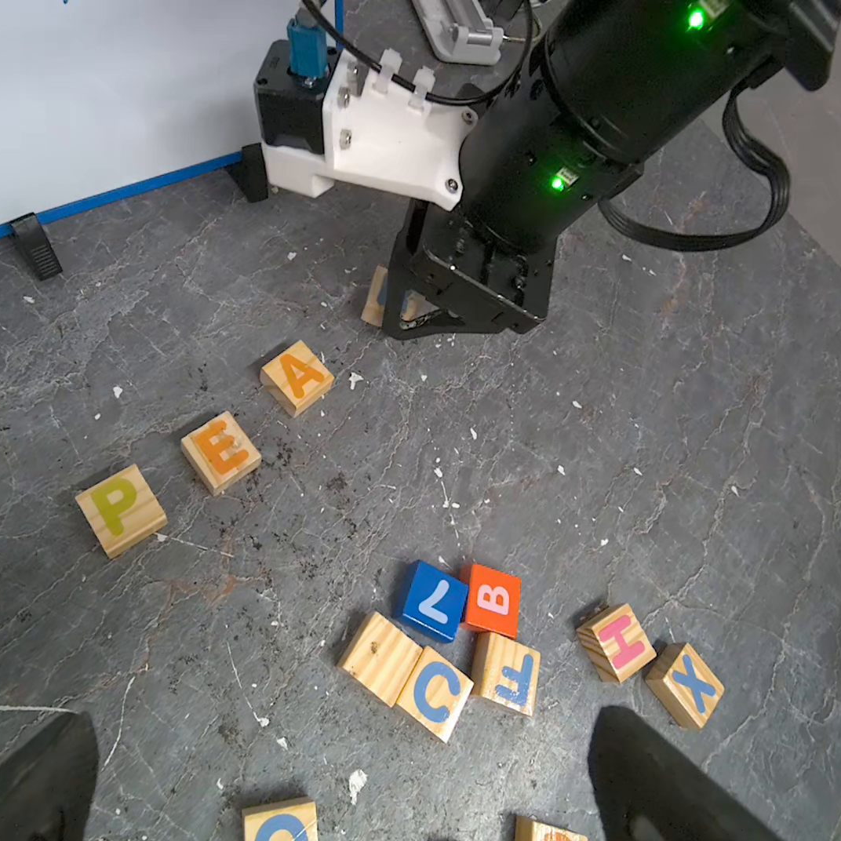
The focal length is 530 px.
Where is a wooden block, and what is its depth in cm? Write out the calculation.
Pixel: (118, 504)
Opposite edges: (104, 480), (140, 541)
Size in the image = sqrt((140 - 104)**2 + (541 - 480)**2) = 71 px
Physical size ~ 3.2 cm
Depth = focal length * physical size / size in the image = 530 * 3.2 / 71 = 23.9 cm
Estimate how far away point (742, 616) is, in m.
0.329
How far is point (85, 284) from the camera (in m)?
0.295
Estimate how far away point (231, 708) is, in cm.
23.8
